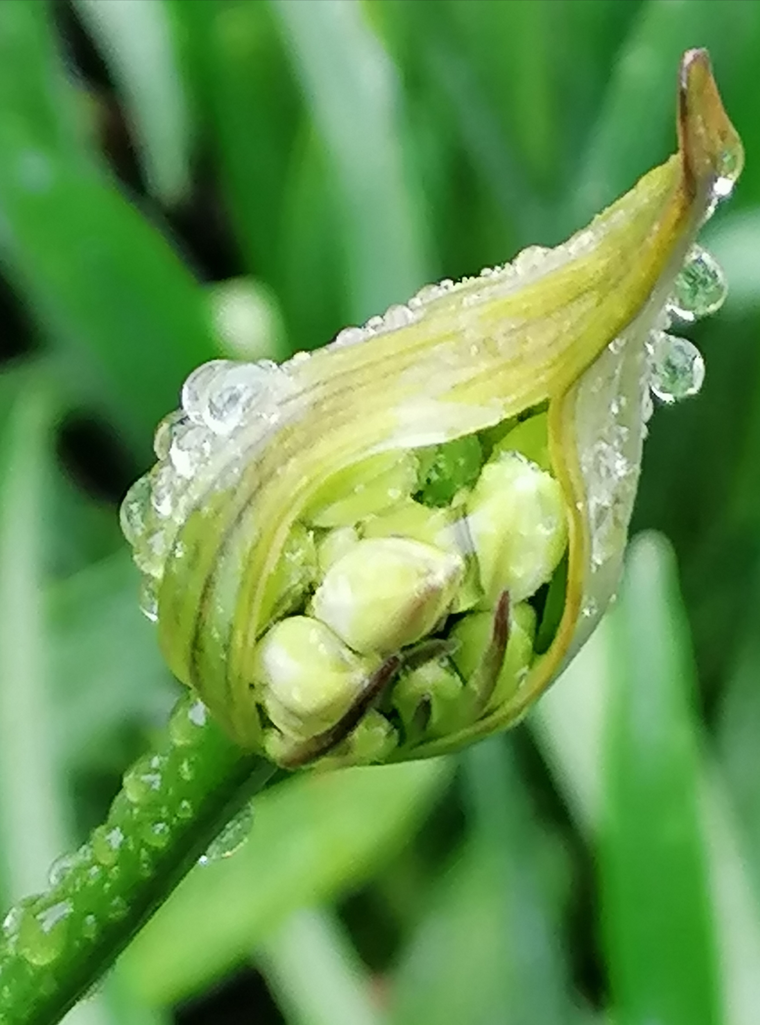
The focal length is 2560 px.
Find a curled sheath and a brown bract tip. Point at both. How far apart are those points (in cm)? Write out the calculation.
Curled sheath: at (434, 404), depth ≈ 9.0 cm
Brown bract tip: at (706, 129), depth ≈ 8.6 cm
Offset across the image ≈ 1.3 cm
Depth offset = 9.0 - 8.6 = 0.4 cm
Total distance = √(offset across the image² + depth offset²) = √(1.3² + 0.4²) = 1.4 cm
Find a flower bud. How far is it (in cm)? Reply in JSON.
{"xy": [517, 526], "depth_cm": 9.0}
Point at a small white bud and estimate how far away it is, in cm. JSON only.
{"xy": [388, 592], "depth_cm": 8.7}
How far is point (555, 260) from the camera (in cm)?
9.0
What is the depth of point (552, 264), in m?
0.09
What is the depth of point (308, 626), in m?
0.09
